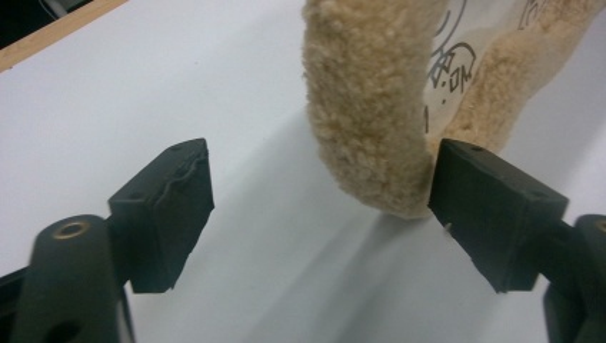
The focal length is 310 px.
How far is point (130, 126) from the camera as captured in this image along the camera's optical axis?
209mm

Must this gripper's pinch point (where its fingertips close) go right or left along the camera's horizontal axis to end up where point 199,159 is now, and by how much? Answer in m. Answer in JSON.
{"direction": "left", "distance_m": 0.037}

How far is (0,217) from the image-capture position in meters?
0.179

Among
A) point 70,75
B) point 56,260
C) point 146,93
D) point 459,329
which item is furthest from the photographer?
point 70,75

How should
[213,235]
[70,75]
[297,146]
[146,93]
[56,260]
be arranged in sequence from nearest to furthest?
[56,260], [213,235], [297,146], [146,93], [70,75]

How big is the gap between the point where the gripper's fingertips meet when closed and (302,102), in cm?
10.0

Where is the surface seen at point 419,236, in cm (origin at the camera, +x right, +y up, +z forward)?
(5.2, -2.9, 13.9)

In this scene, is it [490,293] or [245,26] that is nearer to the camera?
[490,293]

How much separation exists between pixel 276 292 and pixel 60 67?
0.279 metres

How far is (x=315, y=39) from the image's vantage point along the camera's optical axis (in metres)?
0.079

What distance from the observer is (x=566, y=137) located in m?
0.157

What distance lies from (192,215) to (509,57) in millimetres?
152

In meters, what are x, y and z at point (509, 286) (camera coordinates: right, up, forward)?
(0.052, -0.029, 0.077)

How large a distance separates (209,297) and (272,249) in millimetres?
34

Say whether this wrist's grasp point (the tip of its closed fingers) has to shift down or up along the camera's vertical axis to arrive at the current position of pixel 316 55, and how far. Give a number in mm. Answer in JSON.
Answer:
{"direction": "up", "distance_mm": 26}

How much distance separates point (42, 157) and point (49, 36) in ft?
0.586

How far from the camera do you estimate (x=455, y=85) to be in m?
0.142

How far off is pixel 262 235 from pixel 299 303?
0.121 ft

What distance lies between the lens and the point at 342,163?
0.097m

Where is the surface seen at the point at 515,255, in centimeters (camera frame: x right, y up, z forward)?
(5.1, -2.0, 7.4)

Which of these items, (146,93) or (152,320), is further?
(146,93)

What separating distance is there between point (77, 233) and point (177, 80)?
0.187 m

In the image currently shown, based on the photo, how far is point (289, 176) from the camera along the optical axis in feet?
0.549

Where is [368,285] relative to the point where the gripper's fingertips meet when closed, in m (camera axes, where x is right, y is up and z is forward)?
(0.023, -0.052, 0.023)

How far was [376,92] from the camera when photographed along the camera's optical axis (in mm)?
77

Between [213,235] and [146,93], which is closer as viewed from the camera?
[213,235]

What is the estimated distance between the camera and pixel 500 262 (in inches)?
3.06
